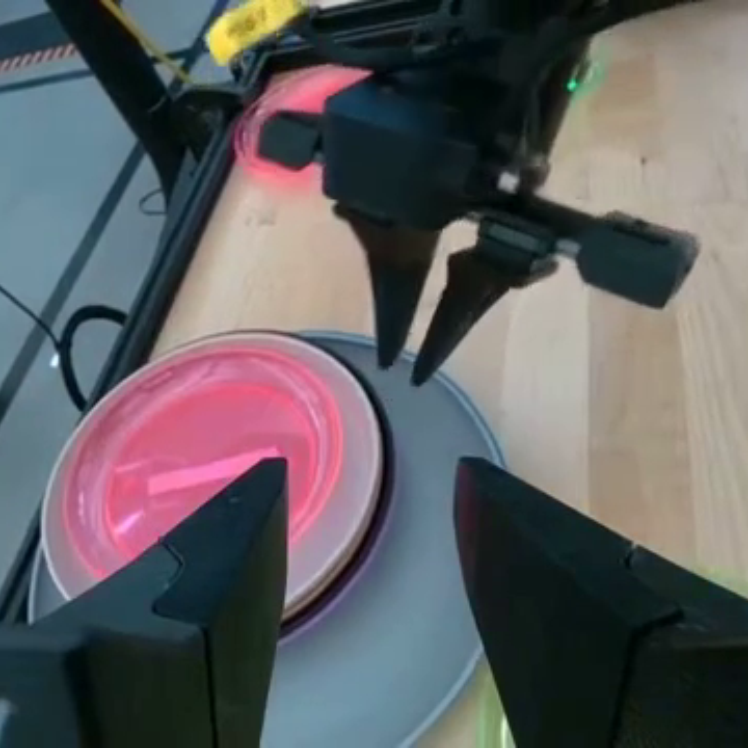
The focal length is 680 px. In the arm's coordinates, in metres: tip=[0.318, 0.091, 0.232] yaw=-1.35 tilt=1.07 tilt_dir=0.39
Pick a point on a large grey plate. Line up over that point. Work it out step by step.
Large grey plate: pixel (377, 663)
Spot straight below the gripper: below the picture
Offset right in the picture ≈ -0.051 m
Offset up in the picture ≈ 0.043 m
Picture right, in the arm's axes = (cos(yaw), sin(yaw)) = (cos(-1.35), sin(-1.35)) = (0.219, -0.976)
Picture up, in the arm's axes = (-sin(yaw), cos(yaw)) = (0.976, 0.219)
Move = offset right × picture right + offset up × picture up = -0.051 × (0.219, -0.976) + 0.043 × (0.976, 0.219) = (0.031, 0.059) m
Target = tip + move = (0.318, 0.091) + (0.031, 0.059) = (0.349, 0.150) m
Distance to move = √(0.031² + 0.059²) = 0.067 m
Lined up to begin with (within 0.02 m)? 0.067 ≥ 0.02, so no
